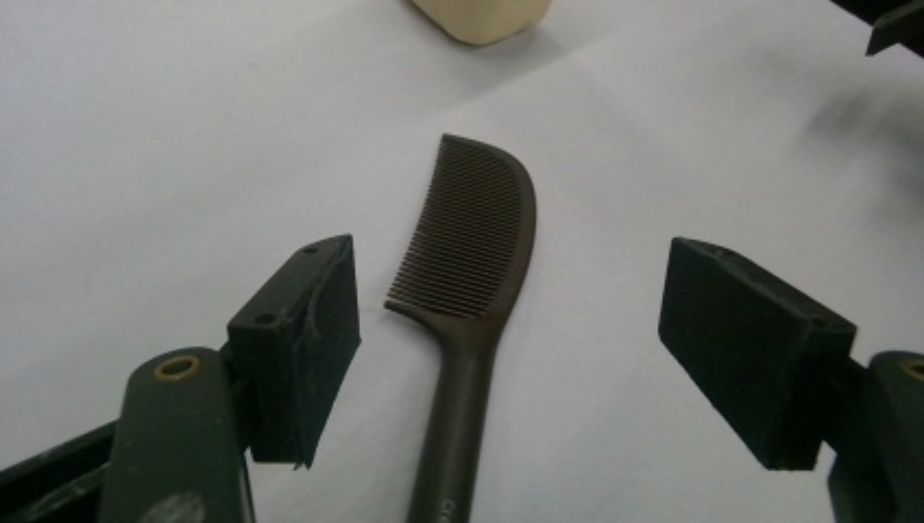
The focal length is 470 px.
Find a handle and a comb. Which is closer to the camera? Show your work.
Handle: pixel (447, 469), depth ~ 14.6 cm
Comb: pixel (460, 277), depth ~ 19.2 cm
Comparison: 14.6 < 19.2
Closer: handle
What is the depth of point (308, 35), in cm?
25.2
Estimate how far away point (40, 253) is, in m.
0.159
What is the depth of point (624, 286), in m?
0.221
